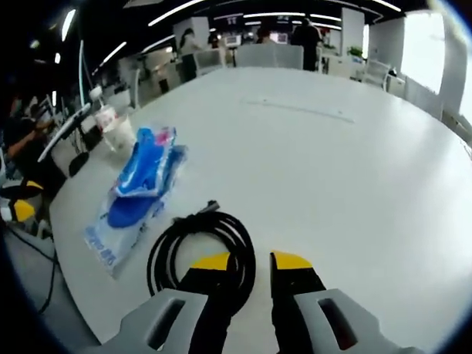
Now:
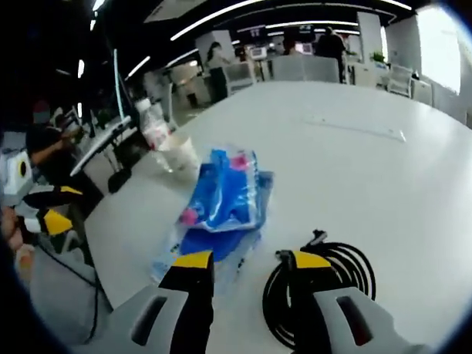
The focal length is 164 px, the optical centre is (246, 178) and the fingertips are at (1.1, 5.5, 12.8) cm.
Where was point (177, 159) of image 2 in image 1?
[115, 138]
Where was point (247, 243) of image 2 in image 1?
[151, 210]
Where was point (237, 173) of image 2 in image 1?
[158, 148]
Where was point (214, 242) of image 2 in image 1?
[129, 209]
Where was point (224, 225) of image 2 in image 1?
[132, 192]
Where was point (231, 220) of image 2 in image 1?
[141, 188]
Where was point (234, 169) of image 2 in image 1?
[157, 145]
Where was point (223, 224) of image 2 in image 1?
[132, 191]
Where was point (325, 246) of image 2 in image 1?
[214, 216]
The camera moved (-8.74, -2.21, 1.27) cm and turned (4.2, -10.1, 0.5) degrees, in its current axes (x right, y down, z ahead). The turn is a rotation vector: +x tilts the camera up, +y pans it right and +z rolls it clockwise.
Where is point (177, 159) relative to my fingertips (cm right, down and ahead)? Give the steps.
In image 1: (115, 138)
Lens distortion: too large to triangulate
Depth ≈ 27.1 cm
Right of the camera ≈ -12.3 cm
Down from the camera ≈ -3.5 cm
Offset = (right, down, depth) - fingertips = (-12.3, -3.5, 27.1) - (1.1, 5.5, 12.8) = (-13.4, -9.0, 14.3) cm
Is that point where the fingertips would close? no
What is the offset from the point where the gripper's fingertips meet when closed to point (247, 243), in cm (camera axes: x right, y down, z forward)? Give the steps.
In image 1: (151, 210)
Lens distortion: too large to triangulate
Depth ≈ 18.3 cm
Right of the camera ≈ 0.2 cm
Down from the camera ≈ 7.6 cm
Offset = (right, down, depth) - fingertips = (0.2, 7.6, 18.3) - (1.1, 5.5, 12.8) = (-0.9, 2.1, 5.5) cm
Is that point where the fingertips would close? no
